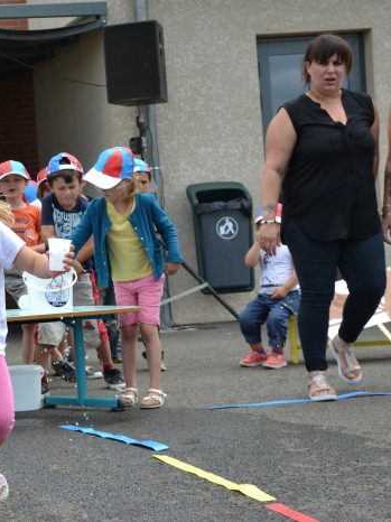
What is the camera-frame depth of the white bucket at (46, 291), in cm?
668.4
